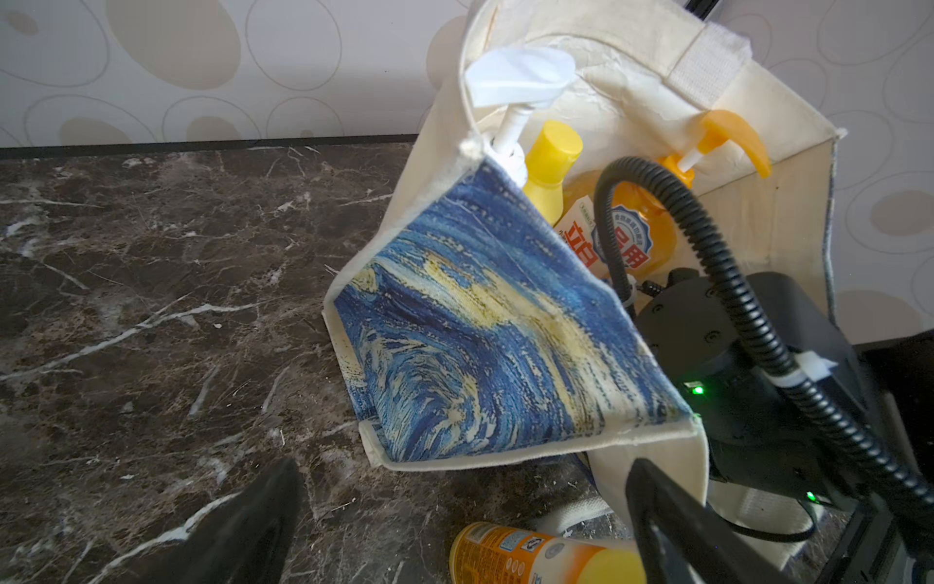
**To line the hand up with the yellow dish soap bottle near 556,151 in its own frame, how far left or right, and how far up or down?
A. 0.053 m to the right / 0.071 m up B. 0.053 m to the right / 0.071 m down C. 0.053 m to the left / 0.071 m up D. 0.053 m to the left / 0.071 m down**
A

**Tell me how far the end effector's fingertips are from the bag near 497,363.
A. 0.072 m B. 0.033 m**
A

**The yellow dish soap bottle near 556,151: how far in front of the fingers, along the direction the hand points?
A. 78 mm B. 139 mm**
B

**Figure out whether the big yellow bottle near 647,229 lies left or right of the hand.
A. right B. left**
A

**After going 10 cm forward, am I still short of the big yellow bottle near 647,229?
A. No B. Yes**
B

